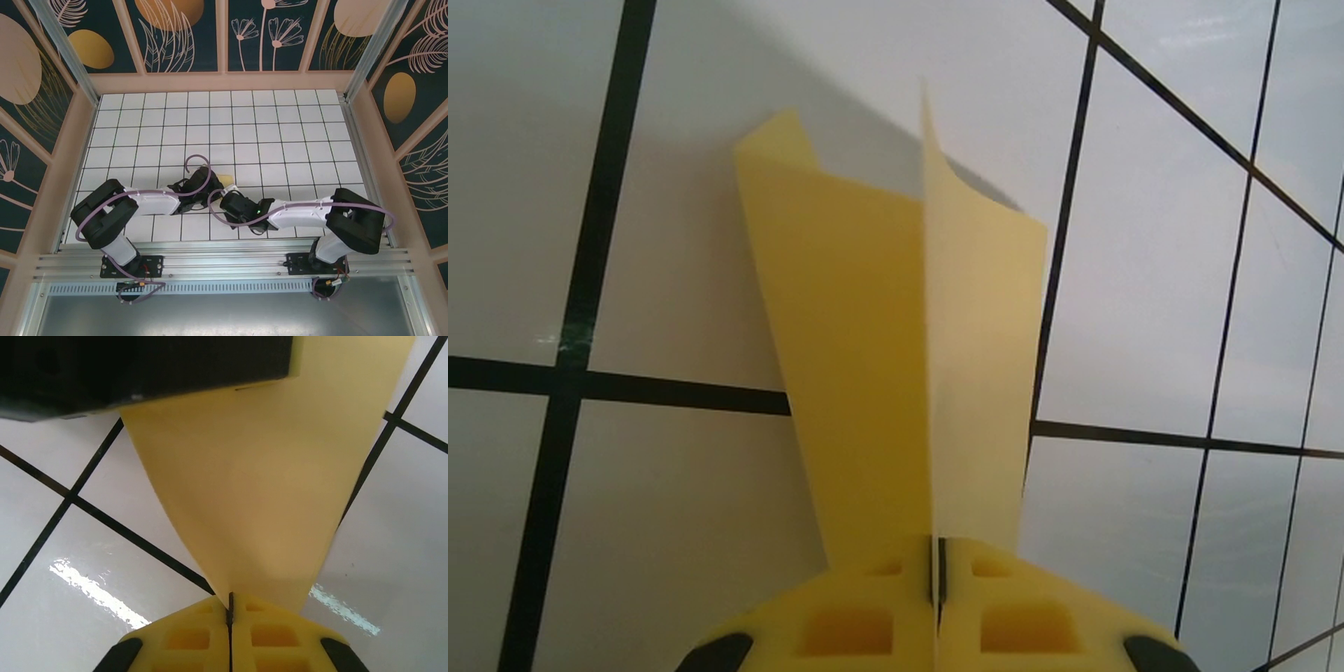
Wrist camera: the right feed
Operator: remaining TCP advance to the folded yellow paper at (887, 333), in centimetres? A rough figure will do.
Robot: Around 3 centimetres to go.
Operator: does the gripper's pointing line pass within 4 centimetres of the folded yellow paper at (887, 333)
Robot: yes
